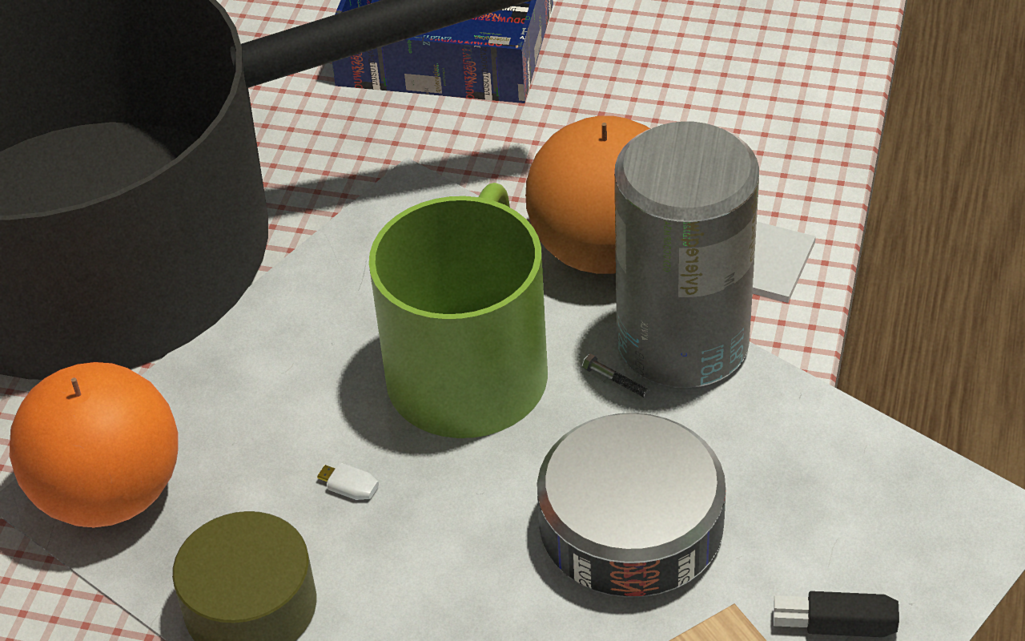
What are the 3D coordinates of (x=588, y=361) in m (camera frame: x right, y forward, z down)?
(0.038, 0.969, 0.020)

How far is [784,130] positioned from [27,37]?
417 mm

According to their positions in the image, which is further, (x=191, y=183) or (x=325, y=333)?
(x=325, y=333)

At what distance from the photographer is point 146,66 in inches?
42.57

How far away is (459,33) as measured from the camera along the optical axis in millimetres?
1159

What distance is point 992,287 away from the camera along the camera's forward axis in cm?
205.4

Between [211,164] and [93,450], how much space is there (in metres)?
0.157

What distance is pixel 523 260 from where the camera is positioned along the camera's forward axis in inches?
37.30

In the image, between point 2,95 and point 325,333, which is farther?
point 2,95

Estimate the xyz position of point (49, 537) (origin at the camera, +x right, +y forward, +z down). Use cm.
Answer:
(-21.7, 92.1, 10.2)

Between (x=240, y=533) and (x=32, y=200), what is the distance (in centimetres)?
29.0

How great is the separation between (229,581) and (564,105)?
0.379 meters

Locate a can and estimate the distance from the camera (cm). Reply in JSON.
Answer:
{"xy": [631, 504], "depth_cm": 87.4}

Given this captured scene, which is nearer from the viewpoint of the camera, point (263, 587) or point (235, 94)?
point (263, 587)

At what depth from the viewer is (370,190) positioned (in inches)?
42.22

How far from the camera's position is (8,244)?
915mm

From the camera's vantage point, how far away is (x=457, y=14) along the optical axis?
97.4cm

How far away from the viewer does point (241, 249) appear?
1005 millimetres
